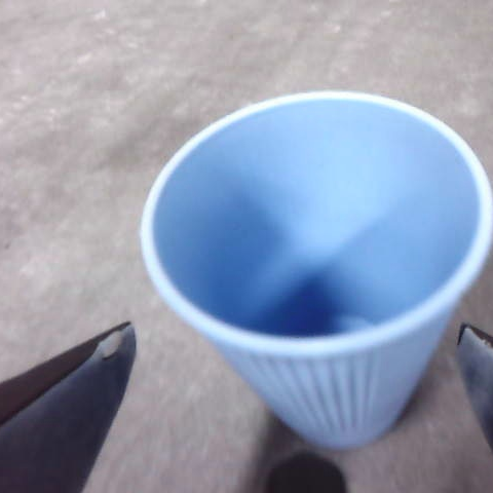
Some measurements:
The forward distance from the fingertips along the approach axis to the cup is 4 centimeters.
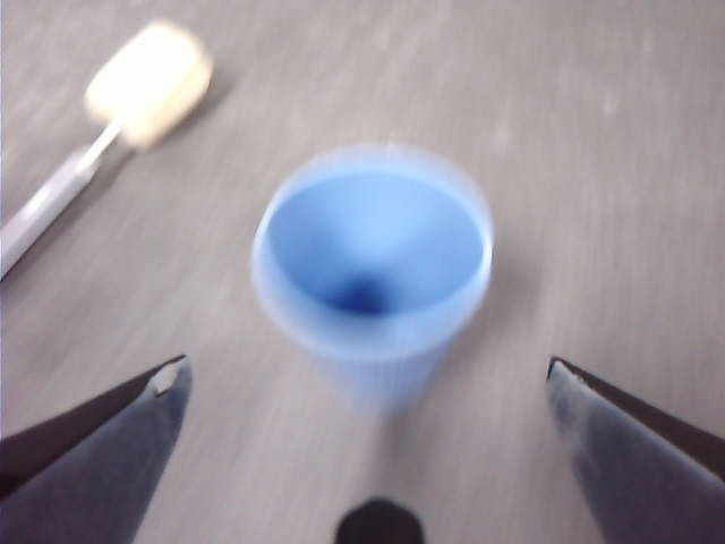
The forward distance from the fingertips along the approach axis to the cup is 10 centimeters.
